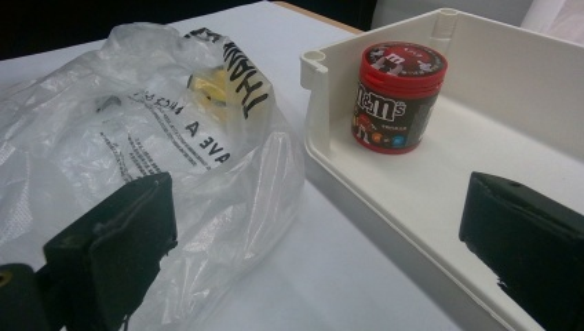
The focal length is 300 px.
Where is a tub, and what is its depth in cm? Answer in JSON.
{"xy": [395, 97], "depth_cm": 22.1}
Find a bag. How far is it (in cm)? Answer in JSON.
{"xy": [138, 131], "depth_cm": 27.0}
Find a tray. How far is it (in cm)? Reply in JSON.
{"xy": [446, 166], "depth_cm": 25.3}
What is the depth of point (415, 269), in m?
0.190
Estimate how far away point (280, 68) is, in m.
0.381
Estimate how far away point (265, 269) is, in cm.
18.8
